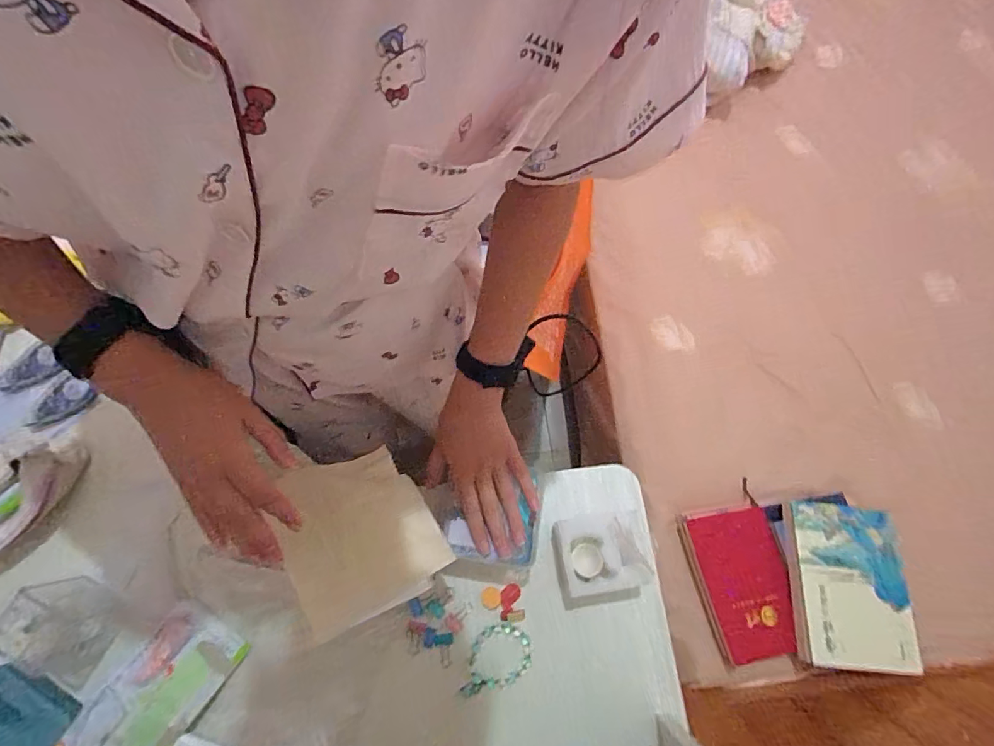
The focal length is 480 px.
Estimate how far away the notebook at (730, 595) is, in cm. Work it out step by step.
Edge pixels: (717, 511), (768, 660)
Real size: about 25.2 cm
Apparent size = sqrt((768 - 717)^2 + (660 - 511)^2) = 157 px
Distance from the camera = focal length * real size / apparent size = 480 * 25.2 / 157 = 77.0 cm
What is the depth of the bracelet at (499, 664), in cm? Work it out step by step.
Edge pixels: (499, 621), (499, 688)
Real size: about 7.5 cm
Apparent size = 688 - 621 = 67 px
Distance from the camera = focal length * real size / apparent size = 480 * 7.5 / 67 = 53.7 cm
